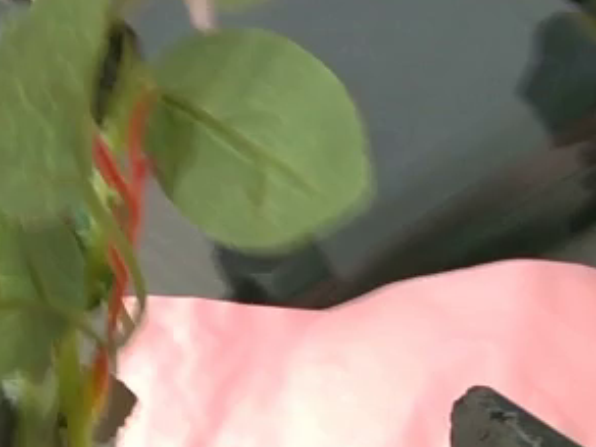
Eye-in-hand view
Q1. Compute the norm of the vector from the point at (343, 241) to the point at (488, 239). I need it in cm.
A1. 7.3

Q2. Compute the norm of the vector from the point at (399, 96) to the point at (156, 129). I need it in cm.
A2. 31.9

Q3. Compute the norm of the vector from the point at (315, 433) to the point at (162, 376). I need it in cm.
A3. 7.3

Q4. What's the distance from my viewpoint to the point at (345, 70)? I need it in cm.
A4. 46.1

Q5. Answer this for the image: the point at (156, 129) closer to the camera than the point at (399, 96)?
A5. Yes.

